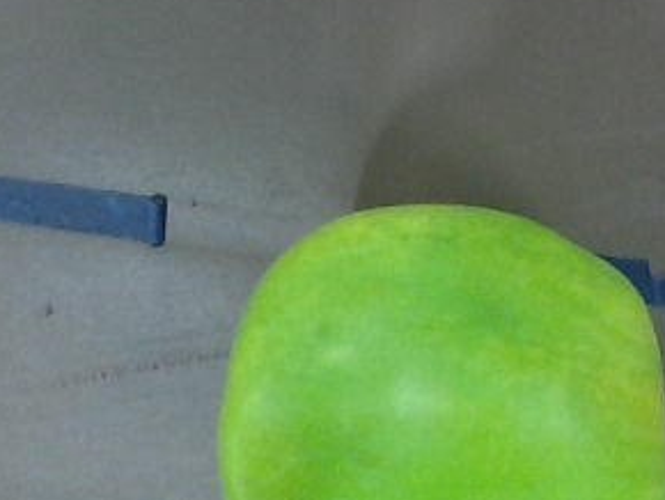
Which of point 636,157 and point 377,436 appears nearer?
point 377,436

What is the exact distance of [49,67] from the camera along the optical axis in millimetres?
214

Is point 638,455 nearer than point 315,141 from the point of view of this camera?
Yes

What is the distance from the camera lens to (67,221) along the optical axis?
8.92 inches

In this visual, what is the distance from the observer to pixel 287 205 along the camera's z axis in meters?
0.216

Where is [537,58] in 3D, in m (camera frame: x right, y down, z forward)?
(0.038, -0.036, 0.194)

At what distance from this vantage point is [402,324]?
6.51 inches

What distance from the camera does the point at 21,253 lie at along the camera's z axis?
23.2cm

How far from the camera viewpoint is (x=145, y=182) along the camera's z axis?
0.721ft

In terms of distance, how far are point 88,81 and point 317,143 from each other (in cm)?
4.7

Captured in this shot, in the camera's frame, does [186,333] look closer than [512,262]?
No

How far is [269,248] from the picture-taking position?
0.723 ft

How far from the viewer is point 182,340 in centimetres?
23.3

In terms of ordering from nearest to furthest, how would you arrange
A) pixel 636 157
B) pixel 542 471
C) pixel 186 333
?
pixel 542 471
pixel 636 157
pixel 186 333

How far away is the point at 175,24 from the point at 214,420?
0.286 ft

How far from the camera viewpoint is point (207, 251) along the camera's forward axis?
22.3 cm

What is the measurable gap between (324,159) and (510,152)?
37 millimetres

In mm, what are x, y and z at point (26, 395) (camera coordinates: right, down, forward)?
(-67, 31, 245)

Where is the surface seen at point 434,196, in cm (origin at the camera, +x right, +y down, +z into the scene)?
(2.0, -1.1, 20.9)

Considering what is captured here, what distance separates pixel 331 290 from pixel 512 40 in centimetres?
6.1

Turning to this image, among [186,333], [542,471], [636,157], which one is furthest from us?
[186,333]

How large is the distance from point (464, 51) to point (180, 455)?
0.111 meters

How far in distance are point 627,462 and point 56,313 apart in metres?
0.130
